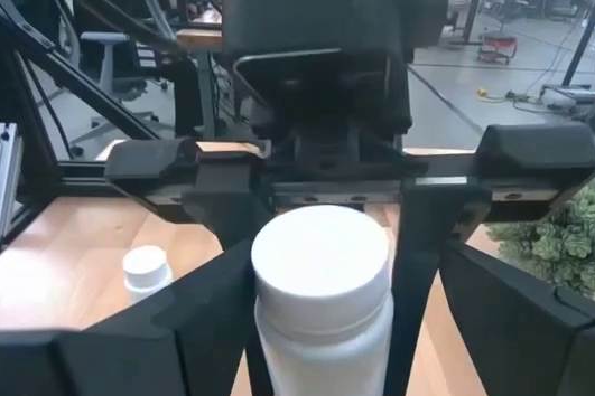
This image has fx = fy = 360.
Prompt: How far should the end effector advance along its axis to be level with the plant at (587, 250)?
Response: Looks like 17.4 centimeters.

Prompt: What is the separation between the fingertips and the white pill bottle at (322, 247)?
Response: Around 2.0 centimeters, I'd say.

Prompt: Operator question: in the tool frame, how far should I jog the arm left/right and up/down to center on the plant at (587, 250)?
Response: Move the gripper 21.5 centimeters to the right and 8.8 centimeters down.

